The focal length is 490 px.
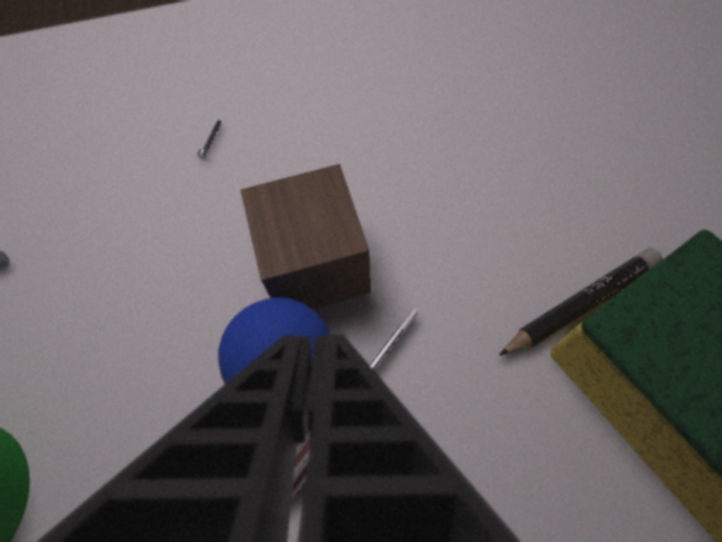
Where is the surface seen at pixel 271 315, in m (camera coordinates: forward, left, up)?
(0.170, 0.031, -0.015)

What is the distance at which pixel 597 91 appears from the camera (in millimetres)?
262

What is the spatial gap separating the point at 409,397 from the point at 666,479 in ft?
0.314

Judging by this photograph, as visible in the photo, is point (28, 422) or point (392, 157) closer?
point (28, 422)

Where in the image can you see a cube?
(308, 237)

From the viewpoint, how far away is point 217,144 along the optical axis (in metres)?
0.255

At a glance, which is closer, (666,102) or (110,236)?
(110,236)

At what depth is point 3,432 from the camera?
0.192 metres

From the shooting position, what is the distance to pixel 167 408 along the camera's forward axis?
0.199 metres

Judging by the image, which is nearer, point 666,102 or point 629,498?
point 629,498

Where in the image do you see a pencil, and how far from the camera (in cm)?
(583, 301), 20.4 cm

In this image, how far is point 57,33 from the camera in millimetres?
294

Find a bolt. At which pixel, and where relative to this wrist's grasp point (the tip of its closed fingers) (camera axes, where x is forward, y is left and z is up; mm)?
(209,141), offset (131, 66, 85)

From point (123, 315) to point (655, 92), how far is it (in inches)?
11.33

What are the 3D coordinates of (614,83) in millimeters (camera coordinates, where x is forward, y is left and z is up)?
(264, -136, 100)

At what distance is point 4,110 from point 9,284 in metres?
0.110

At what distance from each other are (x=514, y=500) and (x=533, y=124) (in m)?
0.179

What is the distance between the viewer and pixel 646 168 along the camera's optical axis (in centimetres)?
24.0

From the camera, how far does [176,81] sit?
0.275 metres

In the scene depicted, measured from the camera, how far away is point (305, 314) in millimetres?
176
